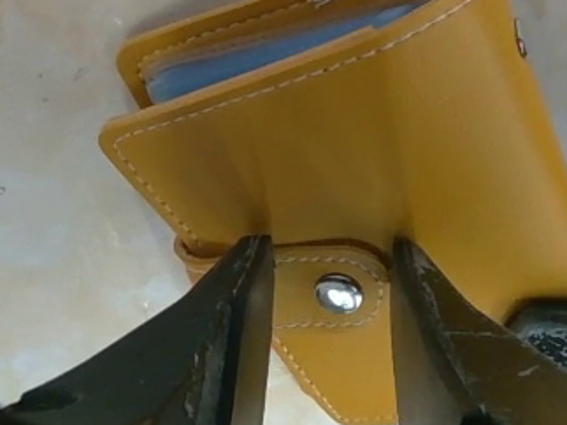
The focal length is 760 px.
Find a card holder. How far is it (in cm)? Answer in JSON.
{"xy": [360, 137], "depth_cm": 12.8}
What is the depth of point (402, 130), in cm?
12.7
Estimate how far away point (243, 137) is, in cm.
13.2
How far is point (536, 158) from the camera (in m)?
0.132
